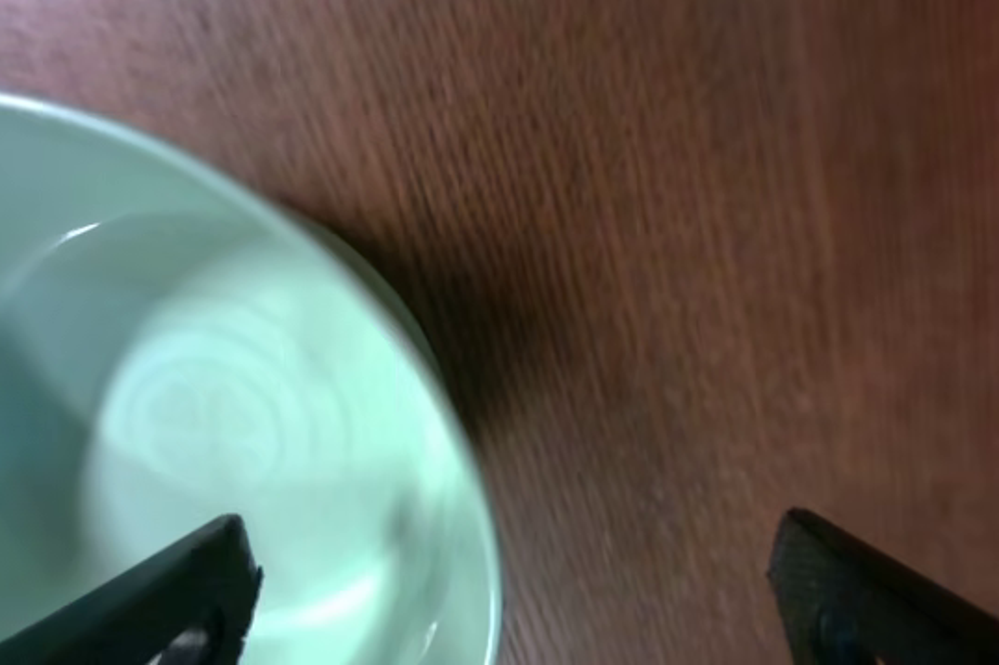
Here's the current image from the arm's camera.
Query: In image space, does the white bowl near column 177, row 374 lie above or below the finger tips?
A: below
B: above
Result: B: above
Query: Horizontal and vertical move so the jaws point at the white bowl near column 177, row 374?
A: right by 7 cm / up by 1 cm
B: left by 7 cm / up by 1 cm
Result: B: left by 7 cm / up by 1 cm
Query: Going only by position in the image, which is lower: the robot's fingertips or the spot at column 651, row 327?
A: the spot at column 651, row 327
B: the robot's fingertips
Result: B: the robot's fingertips
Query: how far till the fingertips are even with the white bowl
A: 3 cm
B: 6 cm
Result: A: 3 cm
